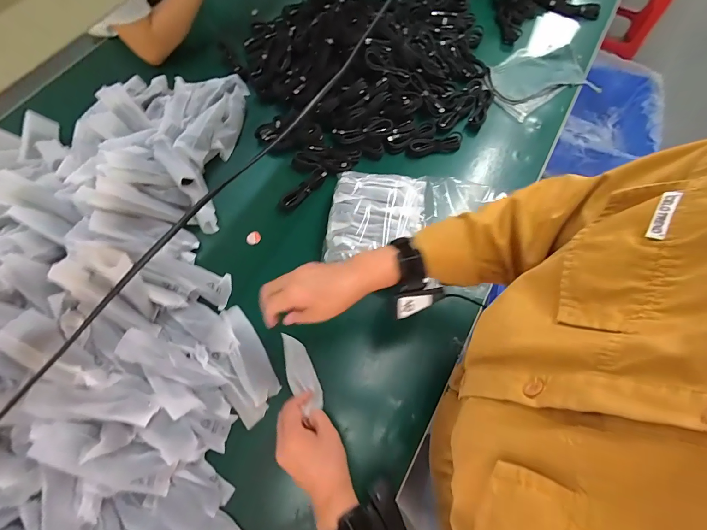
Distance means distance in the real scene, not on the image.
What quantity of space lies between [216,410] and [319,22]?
0.733 metres

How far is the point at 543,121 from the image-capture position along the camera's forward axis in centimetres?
75.7

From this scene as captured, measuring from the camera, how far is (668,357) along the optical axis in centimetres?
16.7

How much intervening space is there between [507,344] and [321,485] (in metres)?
0.252

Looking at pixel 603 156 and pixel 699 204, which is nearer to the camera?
pixel 699 204

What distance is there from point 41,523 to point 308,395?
12.98 inches

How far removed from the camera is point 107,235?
20.04 inches

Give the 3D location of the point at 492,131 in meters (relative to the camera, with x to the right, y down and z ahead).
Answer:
(0.303, -0.291, 0.740)

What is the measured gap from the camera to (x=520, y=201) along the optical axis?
0.372 meters

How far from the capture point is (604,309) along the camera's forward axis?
219mm

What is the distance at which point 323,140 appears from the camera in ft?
2.281

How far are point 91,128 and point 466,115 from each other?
0.727 meters

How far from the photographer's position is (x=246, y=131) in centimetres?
71.9

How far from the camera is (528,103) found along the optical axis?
2.533 feet

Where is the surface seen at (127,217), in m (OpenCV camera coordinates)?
(-0.359, -0.075, 0.542)

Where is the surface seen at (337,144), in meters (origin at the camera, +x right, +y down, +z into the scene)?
(-0.032, -0.241, 0.679)

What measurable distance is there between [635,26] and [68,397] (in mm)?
2693

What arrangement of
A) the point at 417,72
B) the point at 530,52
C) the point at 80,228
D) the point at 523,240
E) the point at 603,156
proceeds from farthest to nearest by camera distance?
the point at 603,156 → the point at 530,52 → the point at 417,72 → the point at 80,228 → the point at 523,240

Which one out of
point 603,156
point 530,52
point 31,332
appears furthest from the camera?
point 603,156

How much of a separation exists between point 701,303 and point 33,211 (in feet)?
2.449

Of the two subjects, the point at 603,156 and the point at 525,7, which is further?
the point at 603,156

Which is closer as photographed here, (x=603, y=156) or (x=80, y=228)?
(x=80, y=228)

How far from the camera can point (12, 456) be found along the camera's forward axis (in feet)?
1.303
